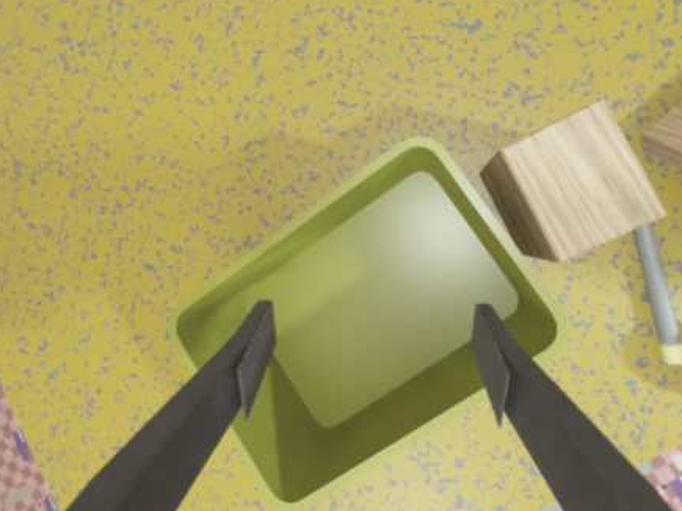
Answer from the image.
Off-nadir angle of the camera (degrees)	13
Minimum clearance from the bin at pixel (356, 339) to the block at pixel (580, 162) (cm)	1
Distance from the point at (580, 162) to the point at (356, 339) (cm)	16
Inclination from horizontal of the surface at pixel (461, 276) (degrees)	0
